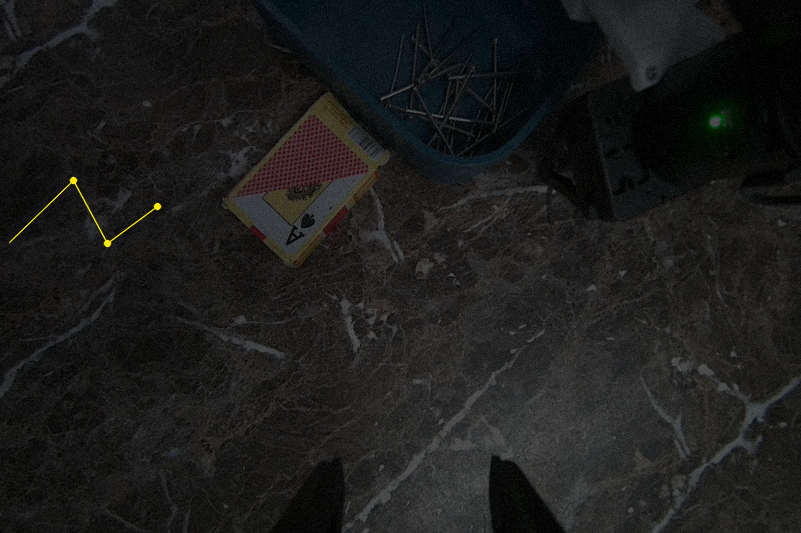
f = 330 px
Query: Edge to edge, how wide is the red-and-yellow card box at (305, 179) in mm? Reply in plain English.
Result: I'd put it at 68 mm.
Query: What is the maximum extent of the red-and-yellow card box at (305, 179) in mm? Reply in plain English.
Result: I'd put the red-and-yellow card box at (305, 179) at 107 mm.
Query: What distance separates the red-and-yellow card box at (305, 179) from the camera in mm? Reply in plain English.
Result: It's roughly 243 mm from the lens.
